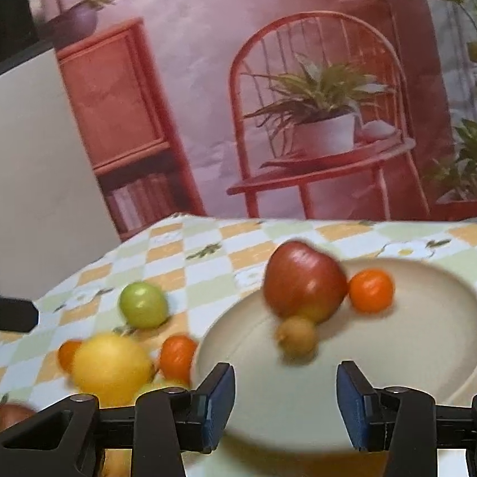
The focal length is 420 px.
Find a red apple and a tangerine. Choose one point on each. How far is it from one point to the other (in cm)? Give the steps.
Red apple: at (305, 281), depth ~ 29.1 cm
Tangerine: at (371, 288), depth ~ 30.5 cm
Offset in the image plane ~ 5.0 cm
Depth offset = 30.5 - 29.1 = 1.4 cm
Total distance = sqrt(offset in the image plane**2 + depth offset**2) = sqrt(5.0**2 + 1.4**2) = 5.2 cm
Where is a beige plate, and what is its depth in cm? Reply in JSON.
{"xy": [427, 345], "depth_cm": 26.4}
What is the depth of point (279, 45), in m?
0.82
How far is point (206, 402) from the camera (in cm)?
10.6
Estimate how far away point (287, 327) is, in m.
0.28
